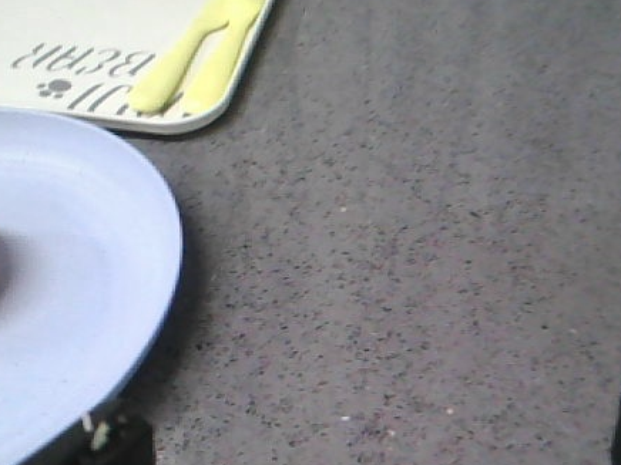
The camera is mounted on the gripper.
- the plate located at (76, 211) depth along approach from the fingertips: 23.4 cm.
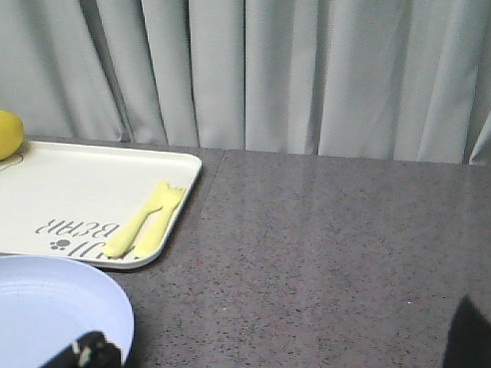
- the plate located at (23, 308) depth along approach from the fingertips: 27.9 cm.
